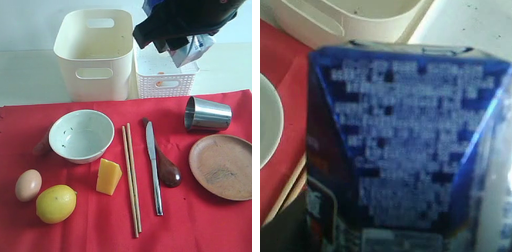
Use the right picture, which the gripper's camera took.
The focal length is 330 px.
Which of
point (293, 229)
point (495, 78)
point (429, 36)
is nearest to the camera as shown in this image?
point (495, 78)

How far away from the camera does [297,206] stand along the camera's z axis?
9.6 centimetres

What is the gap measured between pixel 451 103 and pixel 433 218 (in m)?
0.02

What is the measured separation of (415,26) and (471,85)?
0.30 metres

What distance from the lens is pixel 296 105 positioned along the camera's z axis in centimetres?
38.3

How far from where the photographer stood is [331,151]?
70mm

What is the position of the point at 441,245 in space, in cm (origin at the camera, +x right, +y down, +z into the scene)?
(1.2, 2.5, 7.1)

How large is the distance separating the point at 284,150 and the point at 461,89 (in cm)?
33.4

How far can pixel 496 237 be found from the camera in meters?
0.07

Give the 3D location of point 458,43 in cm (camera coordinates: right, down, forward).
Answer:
(9.9, -11.4, 44.6)

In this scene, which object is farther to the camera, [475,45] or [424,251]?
[475,45]

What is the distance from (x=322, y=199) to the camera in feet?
0.25

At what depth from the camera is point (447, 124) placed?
65 mm

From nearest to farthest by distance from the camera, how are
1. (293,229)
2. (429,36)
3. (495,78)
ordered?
(495,78) < (293,229) < (429,36)

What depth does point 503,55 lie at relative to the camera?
0.45m

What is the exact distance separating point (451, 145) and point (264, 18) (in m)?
0.41

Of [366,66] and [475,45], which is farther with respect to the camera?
[475,45]

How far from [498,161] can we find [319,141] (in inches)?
1.51

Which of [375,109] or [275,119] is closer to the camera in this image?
[375,109]

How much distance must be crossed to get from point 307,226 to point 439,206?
3.7cm

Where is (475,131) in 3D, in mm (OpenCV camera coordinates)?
(18, 1, 65)

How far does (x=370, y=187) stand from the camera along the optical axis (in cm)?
6.9

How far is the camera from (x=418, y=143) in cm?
6.6
